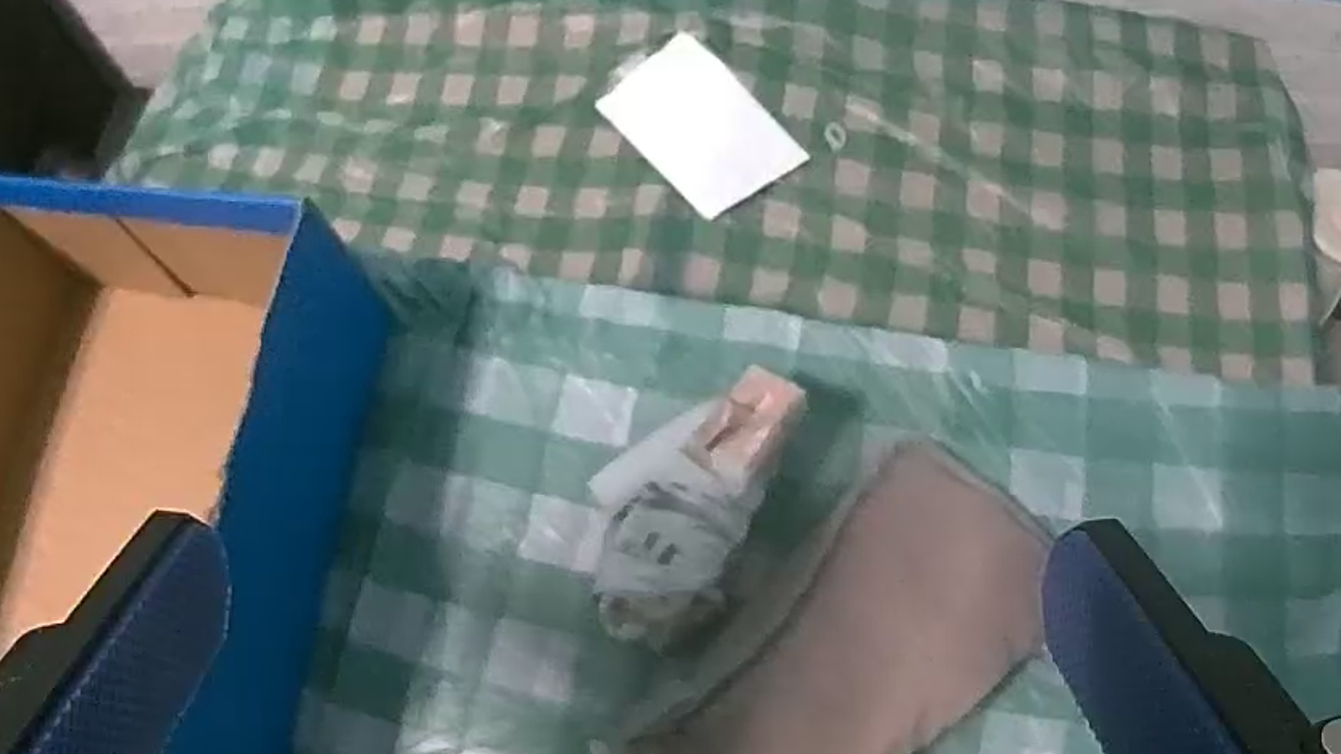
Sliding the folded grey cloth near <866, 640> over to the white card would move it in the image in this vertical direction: up.
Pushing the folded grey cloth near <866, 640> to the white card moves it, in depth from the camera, farther
